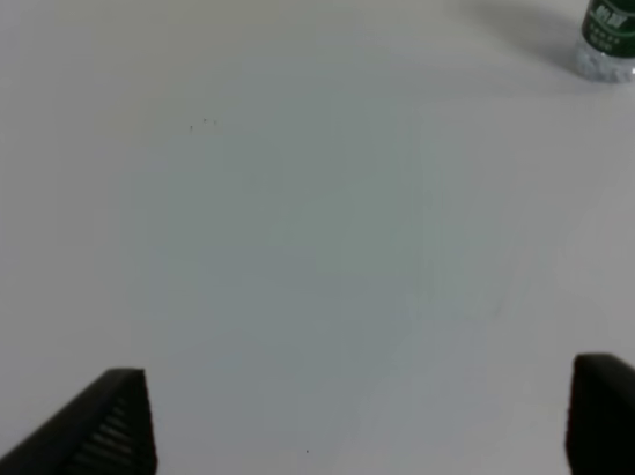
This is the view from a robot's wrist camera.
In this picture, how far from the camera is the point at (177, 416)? That's 354 millimetres.
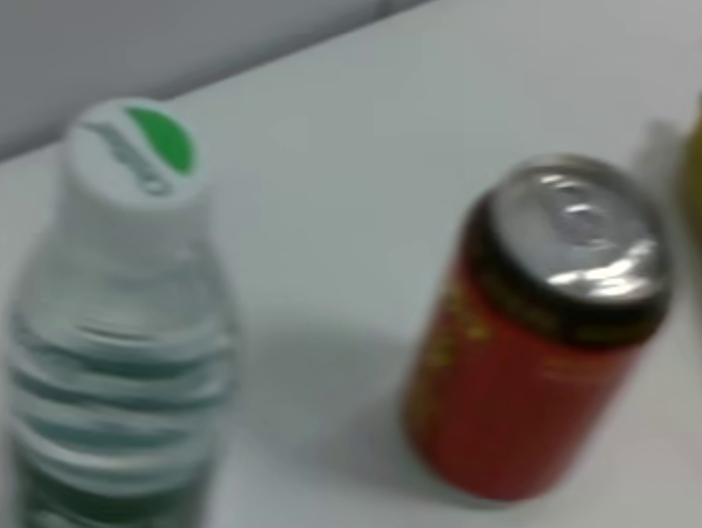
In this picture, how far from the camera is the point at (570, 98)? That's 557 millimetres.
